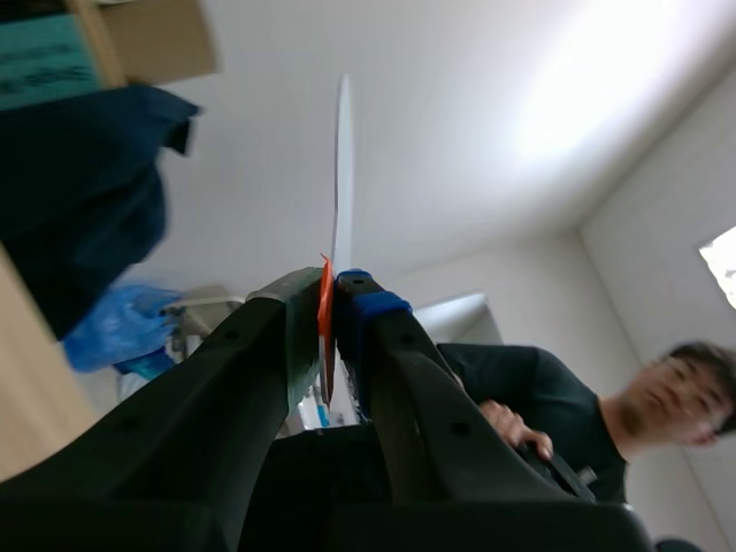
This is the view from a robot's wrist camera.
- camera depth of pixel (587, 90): 1.40 m
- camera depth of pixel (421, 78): 1.19 m
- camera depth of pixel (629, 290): 2.35 m
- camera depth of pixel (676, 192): 1.85 m
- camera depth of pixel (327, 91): 1.14 m
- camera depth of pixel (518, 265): 2.62 m
